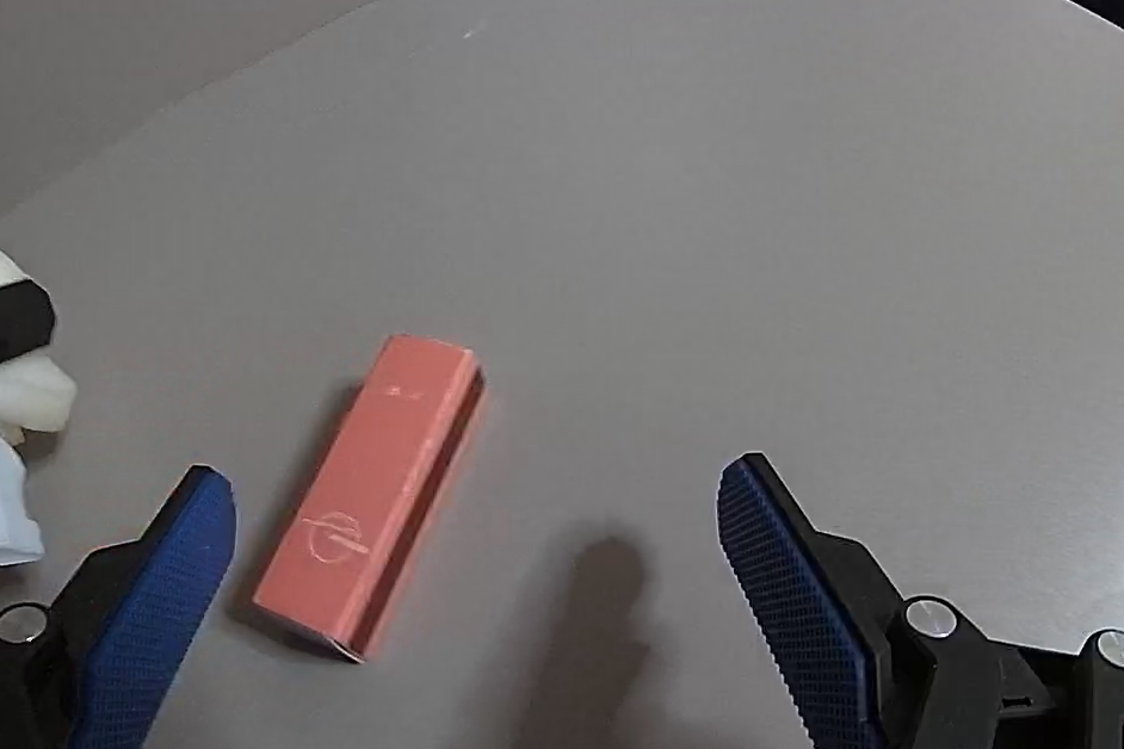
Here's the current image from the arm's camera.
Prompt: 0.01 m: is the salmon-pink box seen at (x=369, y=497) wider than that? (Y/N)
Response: Y

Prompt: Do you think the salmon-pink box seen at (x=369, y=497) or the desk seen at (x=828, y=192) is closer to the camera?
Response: the salmon-pink box

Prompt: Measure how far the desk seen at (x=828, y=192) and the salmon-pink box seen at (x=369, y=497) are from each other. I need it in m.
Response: 0.142 m

